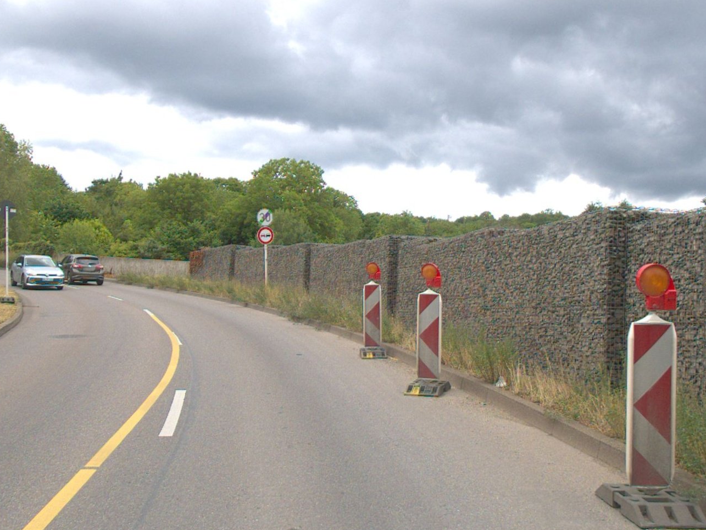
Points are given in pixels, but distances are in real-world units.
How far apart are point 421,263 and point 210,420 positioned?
921 cm

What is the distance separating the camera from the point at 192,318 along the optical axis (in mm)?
24400

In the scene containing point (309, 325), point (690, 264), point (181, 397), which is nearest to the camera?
point (690, 264)

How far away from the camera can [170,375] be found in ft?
40.6

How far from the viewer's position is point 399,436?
8230 millimetres

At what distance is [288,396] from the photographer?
34.9ft

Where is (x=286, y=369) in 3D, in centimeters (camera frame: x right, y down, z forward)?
(-99, 147, 1315)

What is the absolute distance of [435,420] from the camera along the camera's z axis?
9.15 m

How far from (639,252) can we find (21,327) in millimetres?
15978

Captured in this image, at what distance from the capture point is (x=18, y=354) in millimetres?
15107

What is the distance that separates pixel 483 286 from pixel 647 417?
821 centimetres

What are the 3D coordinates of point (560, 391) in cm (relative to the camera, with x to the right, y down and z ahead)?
(223, 130, 976)

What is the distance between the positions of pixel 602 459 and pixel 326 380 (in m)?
5.35

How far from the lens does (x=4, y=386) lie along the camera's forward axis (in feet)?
36.6

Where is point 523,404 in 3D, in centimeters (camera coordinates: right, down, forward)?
(178, 139, 941)

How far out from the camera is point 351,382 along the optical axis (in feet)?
38.7

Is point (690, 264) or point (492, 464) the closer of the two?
point (492, 464)

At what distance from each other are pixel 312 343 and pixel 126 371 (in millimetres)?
5171

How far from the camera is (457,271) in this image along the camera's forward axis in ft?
50.5

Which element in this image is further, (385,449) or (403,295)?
(403,295)

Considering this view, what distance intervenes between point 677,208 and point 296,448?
16.0 feet

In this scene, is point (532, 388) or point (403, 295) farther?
point (403, 295)

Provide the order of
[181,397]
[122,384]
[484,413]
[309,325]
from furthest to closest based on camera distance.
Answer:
[309,325], [122,384], [181,397], [484,413]
